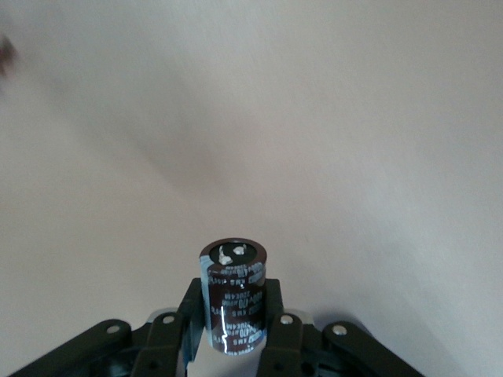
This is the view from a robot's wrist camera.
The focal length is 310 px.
[INFO] gripper opening for the capacitor (cm): 2.8
[INFO] physical length of the capacitor (cm): 5.4
[INFO] the capacitor observed depth (cm): 12.9
